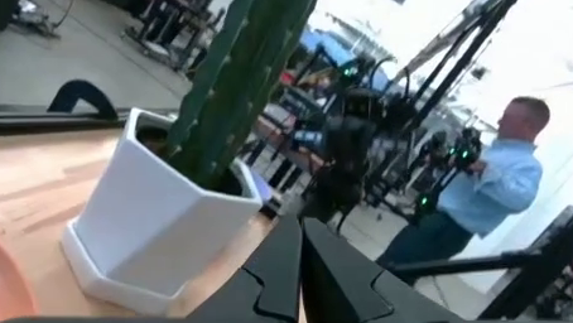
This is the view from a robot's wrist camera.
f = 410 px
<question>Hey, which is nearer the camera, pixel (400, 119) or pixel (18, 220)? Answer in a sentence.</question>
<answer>Pretty sure it's pixel (18, 220).</answer>
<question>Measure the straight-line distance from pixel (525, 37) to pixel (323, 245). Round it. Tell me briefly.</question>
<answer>Approximately 441 cm.</answer>
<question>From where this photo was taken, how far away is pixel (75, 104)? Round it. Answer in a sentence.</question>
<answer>I'd say 66 cm.</answer>
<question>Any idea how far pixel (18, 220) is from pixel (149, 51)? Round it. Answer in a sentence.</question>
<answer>The distance is about 492 cm.</answer>
